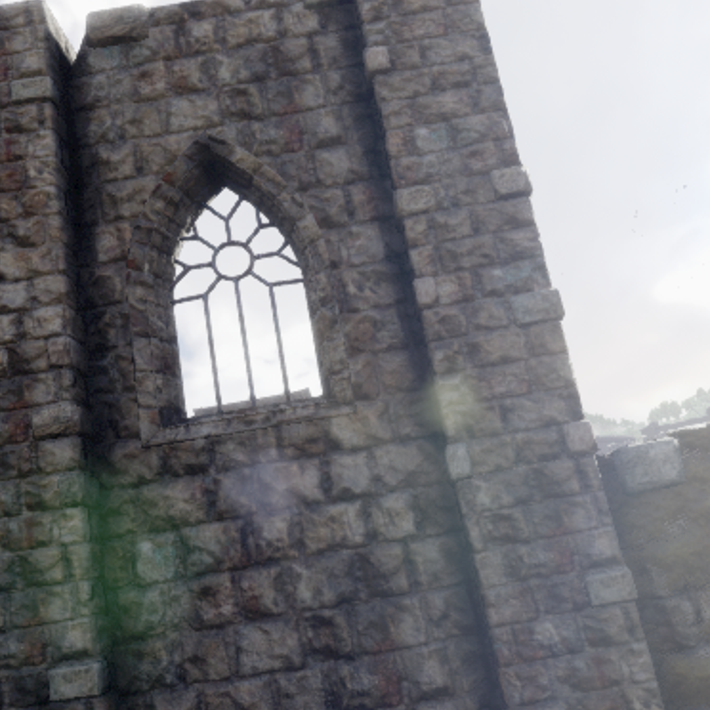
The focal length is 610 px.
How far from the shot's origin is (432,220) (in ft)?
20.6

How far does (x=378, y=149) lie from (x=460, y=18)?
1.62 meters

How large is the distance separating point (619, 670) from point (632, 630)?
36 centimetres

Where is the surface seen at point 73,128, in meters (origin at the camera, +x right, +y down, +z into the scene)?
(-3.09, -2.43, 7.24)

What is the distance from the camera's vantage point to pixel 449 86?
22.2 feet

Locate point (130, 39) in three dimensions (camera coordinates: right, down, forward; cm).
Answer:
(-252, -350, 756)

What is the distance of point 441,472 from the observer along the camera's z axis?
227 inches

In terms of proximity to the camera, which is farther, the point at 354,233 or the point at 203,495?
the point at 354,233

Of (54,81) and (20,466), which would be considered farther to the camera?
(54,81)

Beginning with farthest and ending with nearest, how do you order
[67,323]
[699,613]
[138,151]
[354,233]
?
[138,151] > [354,233] > [67,323] > [699,613]

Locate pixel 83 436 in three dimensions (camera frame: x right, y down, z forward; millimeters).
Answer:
(-2571, 796, 5807)

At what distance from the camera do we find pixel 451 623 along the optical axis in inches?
208

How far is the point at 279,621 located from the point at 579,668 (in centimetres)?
267

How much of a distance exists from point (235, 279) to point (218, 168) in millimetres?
1296

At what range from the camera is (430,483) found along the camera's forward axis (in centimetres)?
574

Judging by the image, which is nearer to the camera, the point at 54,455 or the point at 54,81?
the point at 54,455

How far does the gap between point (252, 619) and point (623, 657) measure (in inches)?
129

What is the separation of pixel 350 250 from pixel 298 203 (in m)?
0.78

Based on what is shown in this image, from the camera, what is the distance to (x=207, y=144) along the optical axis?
23.4ft

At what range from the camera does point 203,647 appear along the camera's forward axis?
5.30m

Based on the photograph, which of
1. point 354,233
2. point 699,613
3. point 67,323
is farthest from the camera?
point 354,233

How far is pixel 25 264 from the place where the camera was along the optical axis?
6322 mm

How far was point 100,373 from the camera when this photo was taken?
624 cm
